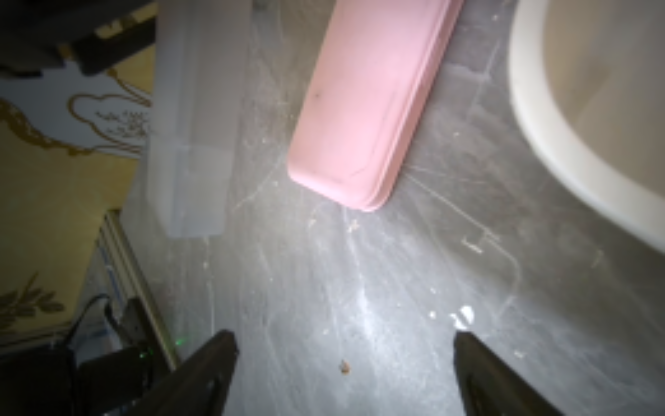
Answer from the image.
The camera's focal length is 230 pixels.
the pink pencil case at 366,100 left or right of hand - right
